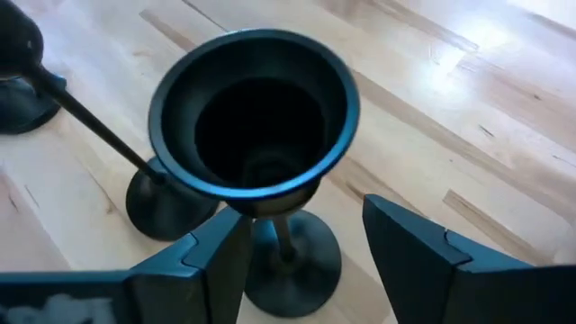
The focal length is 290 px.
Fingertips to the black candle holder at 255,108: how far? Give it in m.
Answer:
Approx. 0.052 metres
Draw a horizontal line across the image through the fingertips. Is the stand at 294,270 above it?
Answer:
No
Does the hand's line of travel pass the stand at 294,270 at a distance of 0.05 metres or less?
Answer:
No
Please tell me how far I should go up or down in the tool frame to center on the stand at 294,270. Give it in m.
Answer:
Down by 0.073 metres
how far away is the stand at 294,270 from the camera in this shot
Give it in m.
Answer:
Approx. 0.184 metres
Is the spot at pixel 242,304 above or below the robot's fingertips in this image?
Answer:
Below
